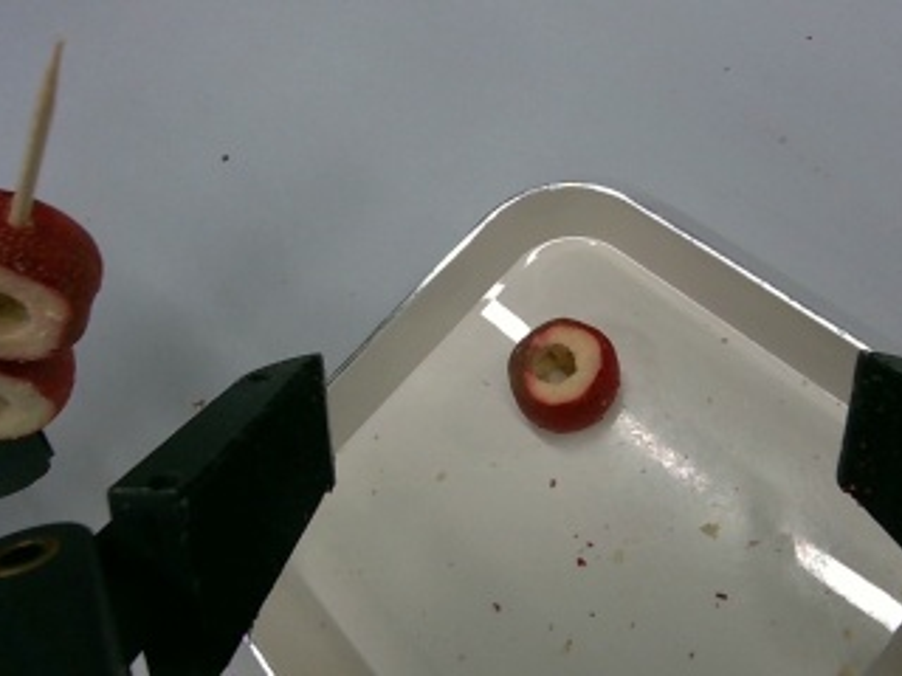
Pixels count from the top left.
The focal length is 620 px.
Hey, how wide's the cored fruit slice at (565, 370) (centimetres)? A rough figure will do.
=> 3 cm.
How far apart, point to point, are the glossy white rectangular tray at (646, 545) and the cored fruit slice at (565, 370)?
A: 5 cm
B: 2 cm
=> A
